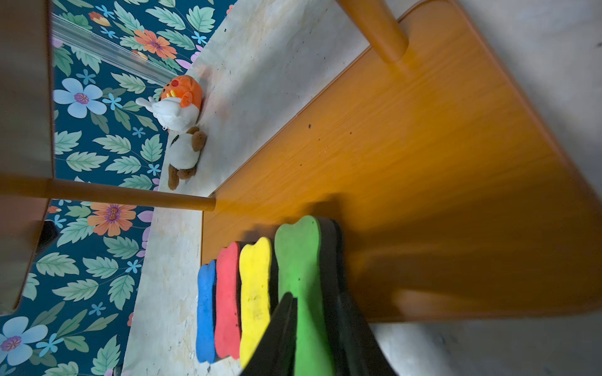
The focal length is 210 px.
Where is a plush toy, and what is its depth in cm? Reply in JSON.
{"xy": [187, 145], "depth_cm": 33.9}
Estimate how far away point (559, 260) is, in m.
0.066
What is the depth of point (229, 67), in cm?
33.1
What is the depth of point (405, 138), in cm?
10.6
